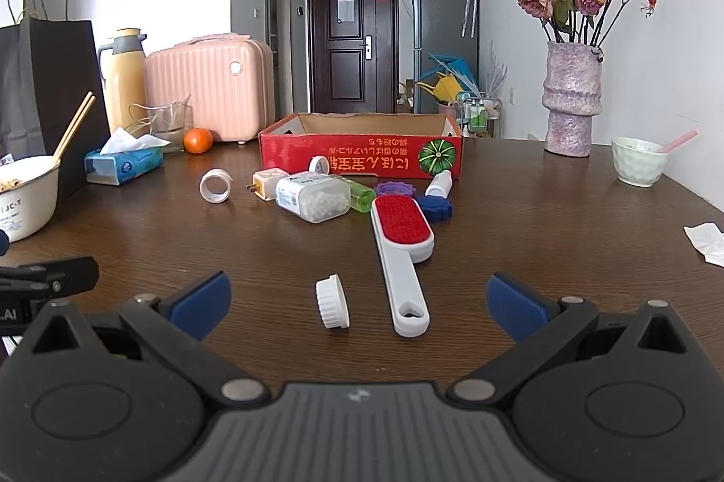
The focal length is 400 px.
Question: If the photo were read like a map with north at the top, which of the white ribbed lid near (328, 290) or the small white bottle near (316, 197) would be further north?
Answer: The small white bottle

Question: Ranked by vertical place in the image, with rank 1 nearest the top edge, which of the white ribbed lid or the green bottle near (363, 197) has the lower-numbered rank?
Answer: The green bottle

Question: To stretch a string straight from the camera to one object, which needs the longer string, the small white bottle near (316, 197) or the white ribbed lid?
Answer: The small white bottle

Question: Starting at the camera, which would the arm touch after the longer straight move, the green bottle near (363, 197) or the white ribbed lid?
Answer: The green bottle

